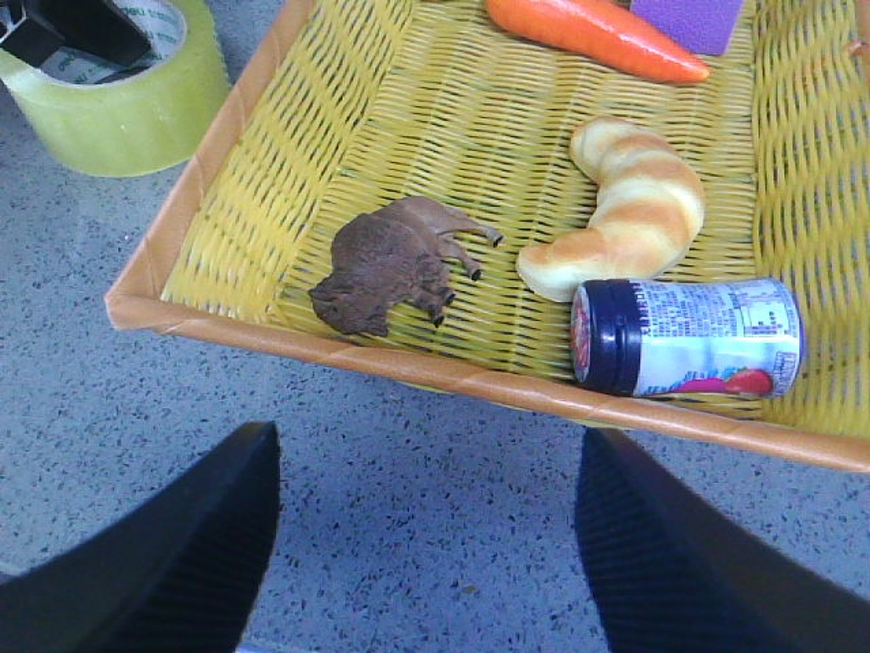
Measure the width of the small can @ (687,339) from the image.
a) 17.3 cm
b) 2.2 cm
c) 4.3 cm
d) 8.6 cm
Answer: c
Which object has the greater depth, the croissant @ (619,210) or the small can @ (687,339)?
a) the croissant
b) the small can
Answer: a
